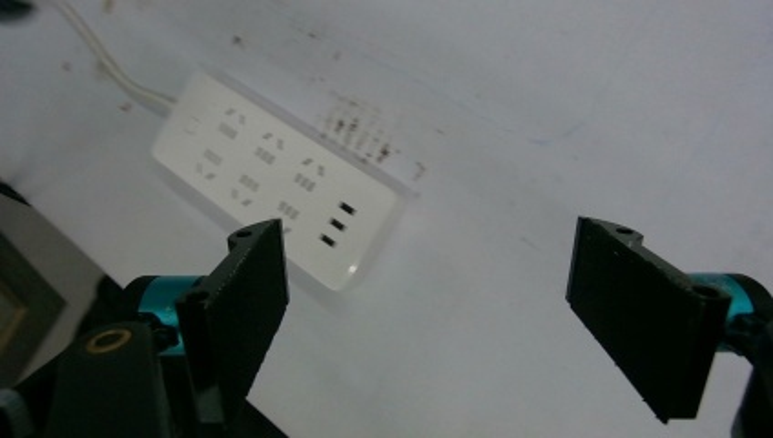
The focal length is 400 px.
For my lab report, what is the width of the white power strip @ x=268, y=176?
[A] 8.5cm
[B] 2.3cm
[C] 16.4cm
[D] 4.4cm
[A] 8.5cm
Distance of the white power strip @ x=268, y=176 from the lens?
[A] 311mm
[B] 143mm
[A] 311mm
